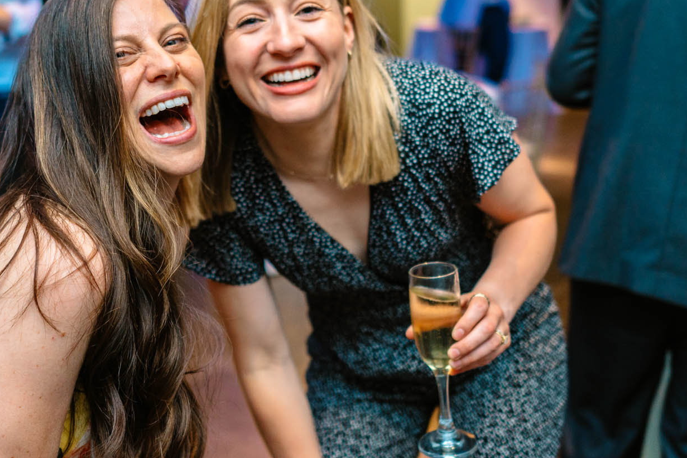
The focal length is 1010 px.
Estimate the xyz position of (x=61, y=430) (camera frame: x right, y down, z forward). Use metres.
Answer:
(-0.32, 0.23, 1.15)

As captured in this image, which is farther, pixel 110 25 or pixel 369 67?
pixel 369 67

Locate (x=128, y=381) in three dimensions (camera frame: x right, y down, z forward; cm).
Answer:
(-26, 19, 123)

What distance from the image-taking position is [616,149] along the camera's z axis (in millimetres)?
2062

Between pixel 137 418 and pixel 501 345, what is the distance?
0.50 meters

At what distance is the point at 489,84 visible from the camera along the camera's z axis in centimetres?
762

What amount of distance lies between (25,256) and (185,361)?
0.99 feet

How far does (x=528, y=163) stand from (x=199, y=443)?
67cm

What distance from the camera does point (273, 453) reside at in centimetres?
156

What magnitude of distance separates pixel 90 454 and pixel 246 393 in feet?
1.05

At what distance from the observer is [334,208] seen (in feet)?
5.07

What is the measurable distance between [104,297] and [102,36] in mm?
311

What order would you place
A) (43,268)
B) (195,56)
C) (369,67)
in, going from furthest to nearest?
(369,67) > (195,56) > (43,268)

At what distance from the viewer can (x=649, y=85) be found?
78.9 inches

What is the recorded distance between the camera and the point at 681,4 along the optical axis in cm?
197

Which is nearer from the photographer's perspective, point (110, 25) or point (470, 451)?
point (110, 25)

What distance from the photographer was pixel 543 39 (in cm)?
870

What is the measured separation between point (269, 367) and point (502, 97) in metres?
5.26

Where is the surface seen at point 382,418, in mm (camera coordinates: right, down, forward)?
(58, 297, 1637)

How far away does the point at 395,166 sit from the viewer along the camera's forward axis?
149 centimetres

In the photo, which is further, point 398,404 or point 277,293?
point 277,293

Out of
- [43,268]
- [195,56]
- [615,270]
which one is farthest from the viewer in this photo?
[615,270]

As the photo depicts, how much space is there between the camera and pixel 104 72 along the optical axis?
1.17 meters
